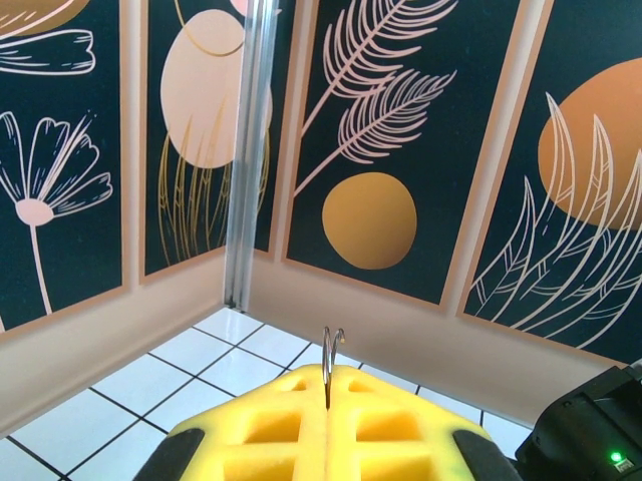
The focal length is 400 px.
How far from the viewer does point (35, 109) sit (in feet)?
1.371

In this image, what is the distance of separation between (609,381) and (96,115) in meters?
0.560

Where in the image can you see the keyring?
[331,349]

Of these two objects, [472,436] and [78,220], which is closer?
[472,436]

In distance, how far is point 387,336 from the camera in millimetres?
746

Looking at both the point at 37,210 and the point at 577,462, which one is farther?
the point at 37,210

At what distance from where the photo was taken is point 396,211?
0.692 m

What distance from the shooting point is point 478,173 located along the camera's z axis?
0.623 meters

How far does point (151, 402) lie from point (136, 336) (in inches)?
5.66

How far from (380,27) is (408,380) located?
1.924ft

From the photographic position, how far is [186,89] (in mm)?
604

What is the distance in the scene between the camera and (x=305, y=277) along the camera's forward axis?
2.618 ft

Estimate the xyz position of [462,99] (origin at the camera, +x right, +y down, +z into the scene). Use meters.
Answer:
(0.221, -0.220, 0.606)

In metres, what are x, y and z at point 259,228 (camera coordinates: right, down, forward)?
(-0.123, -0.028, 0.818)

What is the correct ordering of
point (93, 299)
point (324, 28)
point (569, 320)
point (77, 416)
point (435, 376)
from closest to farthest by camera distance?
point (77, 416) → point (93, 299) → point (569, 320) → point (324, 28) → point (435, 376)

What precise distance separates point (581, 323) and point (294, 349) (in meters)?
0.464

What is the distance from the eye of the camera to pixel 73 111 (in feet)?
1.497

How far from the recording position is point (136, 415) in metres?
0.508
